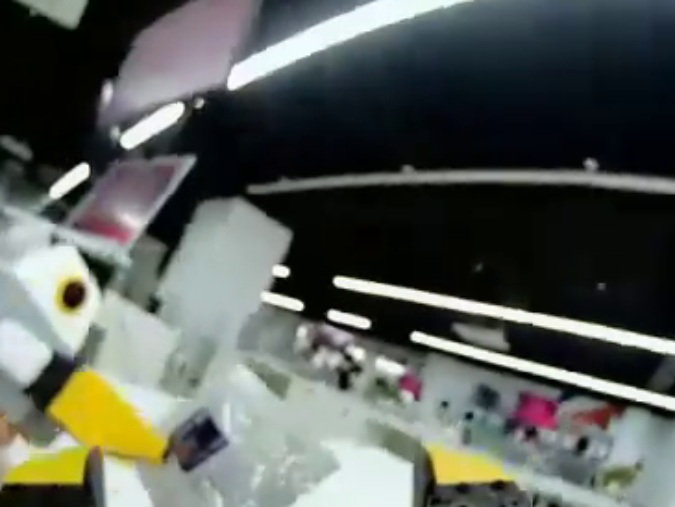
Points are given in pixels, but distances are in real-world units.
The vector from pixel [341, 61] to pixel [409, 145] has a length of 0.9 m.
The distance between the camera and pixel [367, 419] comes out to 2.5 m.
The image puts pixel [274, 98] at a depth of 3.0 m.
